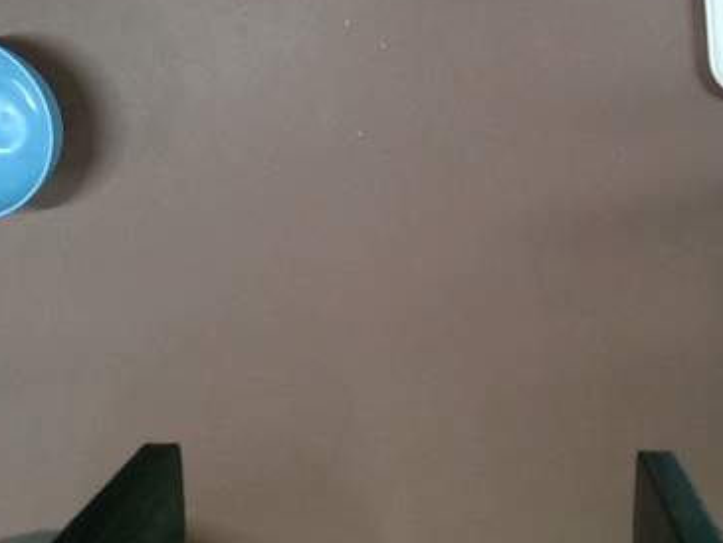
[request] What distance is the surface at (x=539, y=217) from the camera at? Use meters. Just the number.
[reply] 0.605
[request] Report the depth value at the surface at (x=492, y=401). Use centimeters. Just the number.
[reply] 65.1
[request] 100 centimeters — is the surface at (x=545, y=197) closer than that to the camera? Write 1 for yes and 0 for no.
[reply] 1
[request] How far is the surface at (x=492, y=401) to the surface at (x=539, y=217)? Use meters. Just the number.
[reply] 0.162
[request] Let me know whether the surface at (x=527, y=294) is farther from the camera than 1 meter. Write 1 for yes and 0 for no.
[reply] 0
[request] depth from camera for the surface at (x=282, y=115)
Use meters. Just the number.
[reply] 0.604
